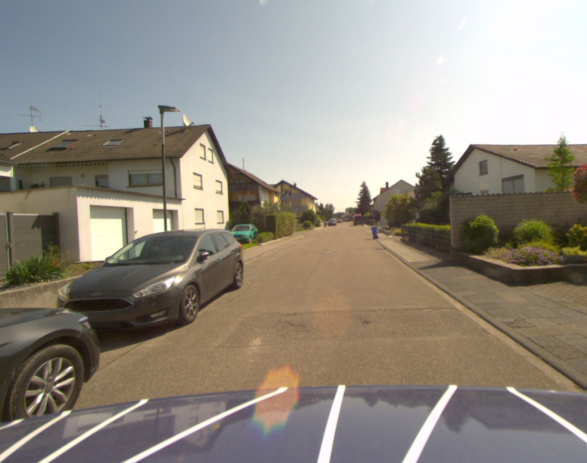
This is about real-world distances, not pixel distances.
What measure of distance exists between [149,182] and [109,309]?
22852 millimetres

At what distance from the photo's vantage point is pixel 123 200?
555 inches

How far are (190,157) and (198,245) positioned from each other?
21478 mm

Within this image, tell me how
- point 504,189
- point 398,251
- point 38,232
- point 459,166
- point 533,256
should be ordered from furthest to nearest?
point 459,166 → point 504,189 → point 398,251 → point 38,232 → point 533,256

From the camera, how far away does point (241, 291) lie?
8473 millimetres

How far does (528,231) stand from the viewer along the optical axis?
838cm

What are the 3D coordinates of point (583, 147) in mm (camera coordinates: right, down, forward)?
(26181, -7605, 25849)

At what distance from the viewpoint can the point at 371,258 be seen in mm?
13248

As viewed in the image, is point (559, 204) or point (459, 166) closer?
point (559, 204)

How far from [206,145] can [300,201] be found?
47.5m

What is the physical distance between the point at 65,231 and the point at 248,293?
23.9 feet

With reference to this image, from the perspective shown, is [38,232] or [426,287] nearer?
[426,287]

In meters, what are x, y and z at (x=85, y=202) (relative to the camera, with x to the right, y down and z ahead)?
(-6.80, -1.01, 12.21)

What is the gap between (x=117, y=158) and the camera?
2508cm

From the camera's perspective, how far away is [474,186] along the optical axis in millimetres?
27266

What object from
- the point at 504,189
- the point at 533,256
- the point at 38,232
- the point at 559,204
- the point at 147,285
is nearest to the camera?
the point at 147,285

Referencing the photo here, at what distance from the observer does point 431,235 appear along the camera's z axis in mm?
12731

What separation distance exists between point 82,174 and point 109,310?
26.7 metres

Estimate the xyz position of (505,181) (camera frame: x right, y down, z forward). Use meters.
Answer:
(16.36, -3.82, 22.97)

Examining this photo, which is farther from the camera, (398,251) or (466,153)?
(466,153)

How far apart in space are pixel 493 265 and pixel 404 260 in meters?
4.26

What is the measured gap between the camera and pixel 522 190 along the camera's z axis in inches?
838

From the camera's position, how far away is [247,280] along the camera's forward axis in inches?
392
